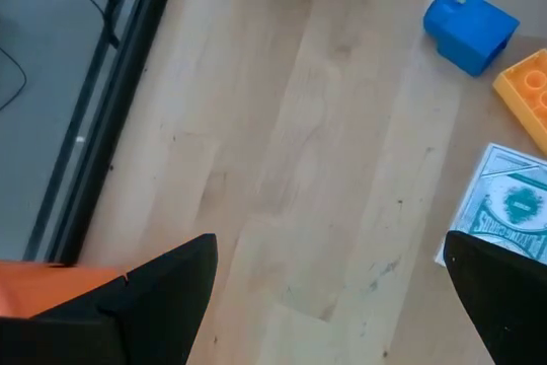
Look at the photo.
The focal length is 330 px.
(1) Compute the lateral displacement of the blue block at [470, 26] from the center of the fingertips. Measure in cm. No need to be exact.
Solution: 11 cm right.
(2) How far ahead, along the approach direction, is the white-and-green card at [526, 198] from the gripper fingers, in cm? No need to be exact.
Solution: Approx. 10 cm.
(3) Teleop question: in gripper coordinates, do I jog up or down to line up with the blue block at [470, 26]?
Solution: Up.
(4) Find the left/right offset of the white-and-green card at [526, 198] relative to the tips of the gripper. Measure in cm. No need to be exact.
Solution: 14 cm right.
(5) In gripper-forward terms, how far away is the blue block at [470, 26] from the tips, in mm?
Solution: Approx. 152 mm.
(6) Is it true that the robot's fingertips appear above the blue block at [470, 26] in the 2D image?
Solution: No.
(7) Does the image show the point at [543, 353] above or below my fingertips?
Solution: Below.
